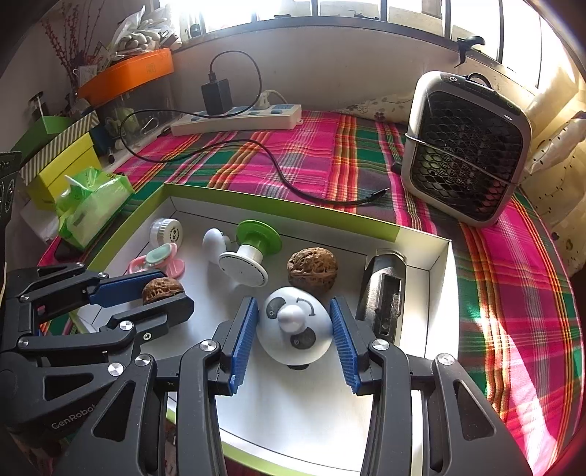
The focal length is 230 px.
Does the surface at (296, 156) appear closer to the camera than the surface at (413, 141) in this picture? no
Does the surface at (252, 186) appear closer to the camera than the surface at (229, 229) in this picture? no
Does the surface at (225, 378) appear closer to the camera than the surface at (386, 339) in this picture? yes
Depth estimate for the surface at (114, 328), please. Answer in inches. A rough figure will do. 3
